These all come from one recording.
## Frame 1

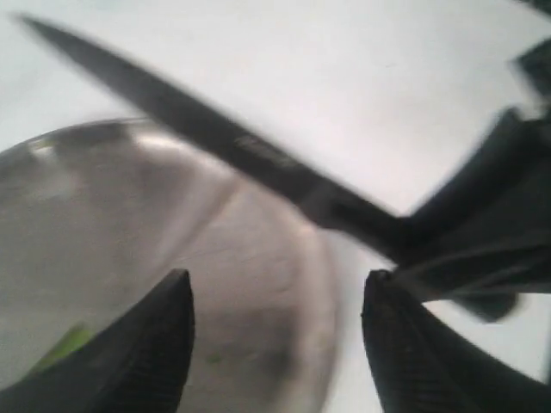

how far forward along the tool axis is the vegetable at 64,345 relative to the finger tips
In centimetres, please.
8.7
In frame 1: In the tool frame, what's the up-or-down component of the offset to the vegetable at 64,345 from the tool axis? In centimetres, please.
9.0 down
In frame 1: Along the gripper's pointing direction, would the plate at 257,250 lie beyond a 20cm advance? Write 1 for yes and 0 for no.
0
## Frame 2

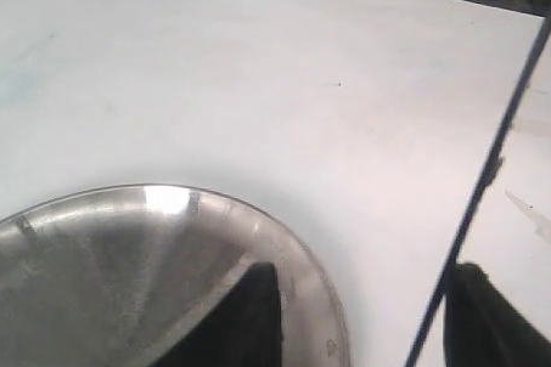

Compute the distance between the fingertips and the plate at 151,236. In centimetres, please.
31.8
